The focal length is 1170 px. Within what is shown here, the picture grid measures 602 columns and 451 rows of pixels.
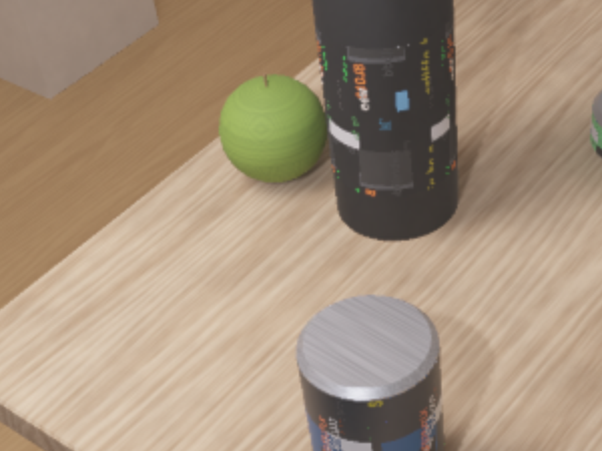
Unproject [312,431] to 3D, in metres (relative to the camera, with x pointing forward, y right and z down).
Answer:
(0.618, 0.006, 0.110)

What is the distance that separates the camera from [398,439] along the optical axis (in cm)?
59.1

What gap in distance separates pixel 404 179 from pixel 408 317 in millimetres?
194

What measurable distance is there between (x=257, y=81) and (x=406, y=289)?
0.194m

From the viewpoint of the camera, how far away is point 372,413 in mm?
575

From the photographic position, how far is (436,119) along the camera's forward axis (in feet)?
2.493

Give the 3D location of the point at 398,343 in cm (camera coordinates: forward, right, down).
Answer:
(58.8, 4.9, 6.0)

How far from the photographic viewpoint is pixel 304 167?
0.852m

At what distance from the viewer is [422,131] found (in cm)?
75.8

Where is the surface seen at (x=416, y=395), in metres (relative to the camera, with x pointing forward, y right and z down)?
(0.578, 0.058, 0.085)

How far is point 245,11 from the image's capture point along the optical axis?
2.281m

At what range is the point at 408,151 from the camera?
76.5cm

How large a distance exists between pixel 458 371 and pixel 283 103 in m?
0.239

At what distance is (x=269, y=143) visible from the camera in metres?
0.831

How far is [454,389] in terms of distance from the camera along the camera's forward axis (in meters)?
0.704
